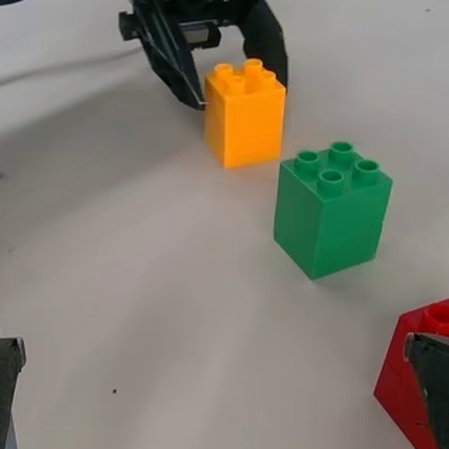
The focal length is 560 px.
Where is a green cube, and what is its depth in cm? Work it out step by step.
Location: (334, 191)
Edge pixels: (278, 205), (384, 215)
Size in the image = √((384 − 278)² + (215 − 205)²) = 106 px
Real size ≈ 4.1 cm
Distance from the camera = focal length × real size ÷ size in the image = 560 × 4.1 ÷ 106 = 21.7 cm
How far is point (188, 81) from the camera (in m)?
0.294
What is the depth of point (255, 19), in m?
0.325
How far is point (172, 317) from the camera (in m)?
0.211
